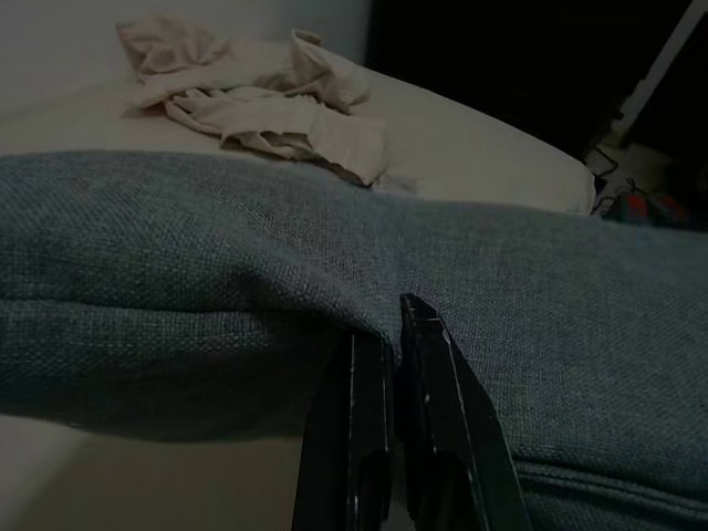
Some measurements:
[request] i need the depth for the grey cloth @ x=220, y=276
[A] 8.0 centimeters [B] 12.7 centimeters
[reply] A
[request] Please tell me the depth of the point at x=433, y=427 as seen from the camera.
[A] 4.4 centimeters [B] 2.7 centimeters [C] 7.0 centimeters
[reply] C
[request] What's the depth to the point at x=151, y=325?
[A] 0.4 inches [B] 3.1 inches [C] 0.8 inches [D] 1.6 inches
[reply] B
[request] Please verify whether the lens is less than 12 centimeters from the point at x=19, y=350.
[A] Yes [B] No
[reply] A
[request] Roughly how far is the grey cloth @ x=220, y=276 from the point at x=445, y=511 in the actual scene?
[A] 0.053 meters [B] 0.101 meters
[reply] A
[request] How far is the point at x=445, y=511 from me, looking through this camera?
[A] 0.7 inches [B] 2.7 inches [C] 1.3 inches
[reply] B
